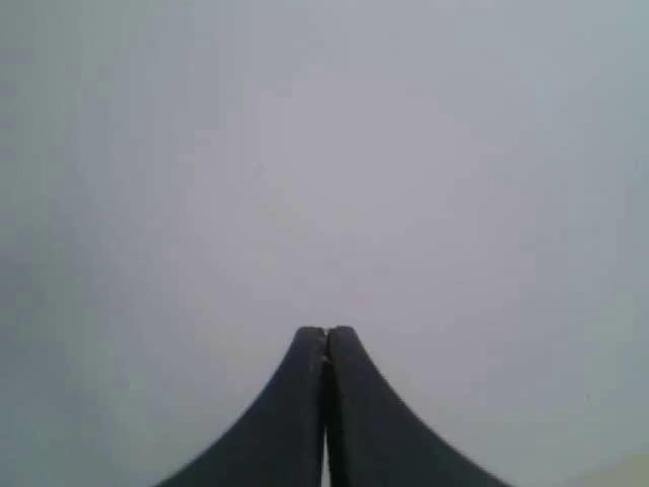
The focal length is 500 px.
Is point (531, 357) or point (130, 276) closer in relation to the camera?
point (130, 276)

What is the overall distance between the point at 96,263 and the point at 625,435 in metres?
0.663

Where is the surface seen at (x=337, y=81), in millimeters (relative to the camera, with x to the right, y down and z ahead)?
(14, -146, 515)

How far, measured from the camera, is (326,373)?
0.096 meters

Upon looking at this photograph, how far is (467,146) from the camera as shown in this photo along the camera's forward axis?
542mm

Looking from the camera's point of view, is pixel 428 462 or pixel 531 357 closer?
pixel 428 462

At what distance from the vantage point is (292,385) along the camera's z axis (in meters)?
0.089

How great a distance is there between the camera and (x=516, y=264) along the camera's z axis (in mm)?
581

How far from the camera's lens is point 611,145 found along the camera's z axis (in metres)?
0.557

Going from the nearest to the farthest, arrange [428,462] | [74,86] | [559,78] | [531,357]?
[428,462] < [74,86] < [559,78] < [531,357]

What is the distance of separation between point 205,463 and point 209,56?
0.483 m

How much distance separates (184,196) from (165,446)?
0.897 feet

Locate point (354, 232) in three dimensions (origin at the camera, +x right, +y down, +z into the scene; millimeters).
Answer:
(34, 10, 540)

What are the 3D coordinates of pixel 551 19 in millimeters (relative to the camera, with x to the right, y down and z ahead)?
(241, -215, 534)

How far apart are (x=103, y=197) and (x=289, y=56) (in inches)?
9.16

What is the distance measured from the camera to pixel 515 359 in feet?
1.974

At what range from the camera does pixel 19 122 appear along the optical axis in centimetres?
48.1

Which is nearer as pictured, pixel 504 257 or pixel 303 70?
pixel 303 70

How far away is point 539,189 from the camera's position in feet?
1.839

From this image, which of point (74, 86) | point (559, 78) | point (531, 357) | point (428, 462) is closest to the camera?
point (428, 462)

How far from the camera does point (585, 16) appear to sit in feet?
1.758

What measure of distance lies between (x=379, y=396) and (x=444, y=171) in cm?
48.1

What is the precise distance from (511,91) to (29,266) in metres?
0.525
